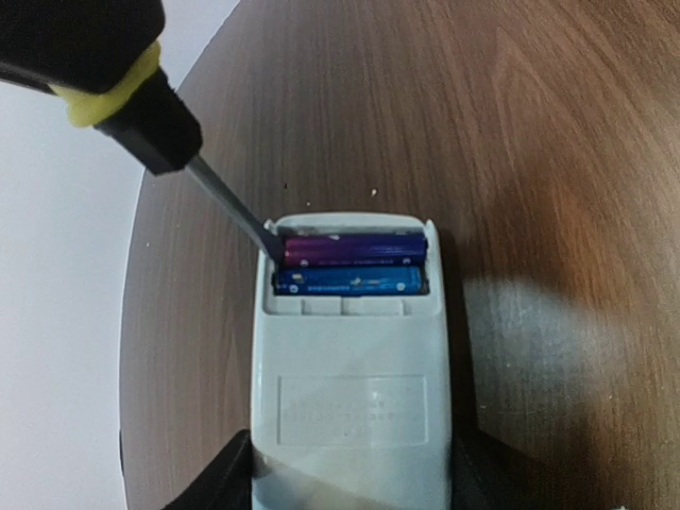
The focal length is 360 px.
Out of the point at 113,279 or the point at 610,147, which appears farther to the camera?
the point at 113,279

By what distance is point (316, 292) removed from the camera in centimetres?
9.9

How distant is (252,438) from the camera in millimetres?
82

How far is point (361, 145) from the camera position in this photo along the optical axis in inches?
5.95

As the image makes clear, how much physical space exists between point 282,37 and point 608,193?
0.892 feet

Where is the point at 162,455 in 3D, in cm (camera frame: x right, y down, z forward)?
(-18.0, 18.3, 28.0)

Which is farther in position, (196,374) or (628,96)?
(196,374)

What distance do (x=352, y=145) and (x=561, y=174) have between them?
0.095 m

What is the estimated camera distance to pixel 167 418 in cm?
27.5

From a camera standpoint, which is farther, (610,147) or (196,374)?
(196,374)

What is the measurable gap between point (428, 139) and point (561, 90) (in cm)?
5.2

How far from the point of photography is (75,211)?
20.27 inches

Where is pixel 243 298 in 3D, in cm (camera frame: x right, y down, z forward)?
(-6.1, 1.9, 20.0)

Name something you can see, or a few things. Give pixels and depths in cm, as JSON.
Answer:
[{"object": "white remote control", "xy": [351, 393], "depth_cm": 8.6}]

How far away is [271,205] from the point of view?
19.7 cm

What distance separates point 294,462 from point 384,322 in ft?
0.142

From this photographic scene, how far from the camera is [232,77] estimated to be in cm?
31.8

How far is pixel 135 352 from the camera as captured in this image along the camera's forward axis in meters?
0.400
